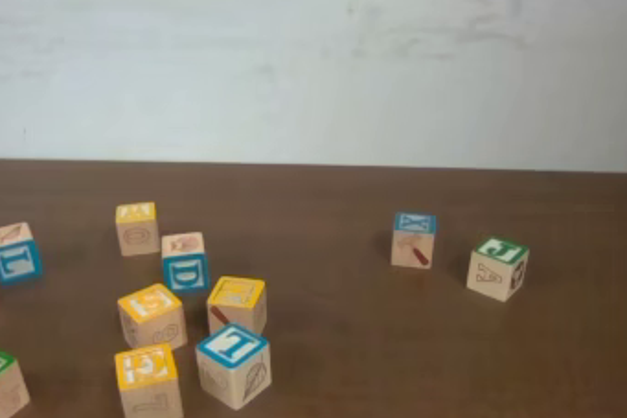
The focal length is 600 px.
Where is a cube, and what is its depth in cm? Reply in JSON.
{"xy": [236, 350], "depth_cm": 32.7}
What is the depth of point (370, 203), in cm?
54.8
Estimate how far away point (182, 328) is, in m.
0.369
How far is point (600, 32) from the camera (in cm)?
53.7
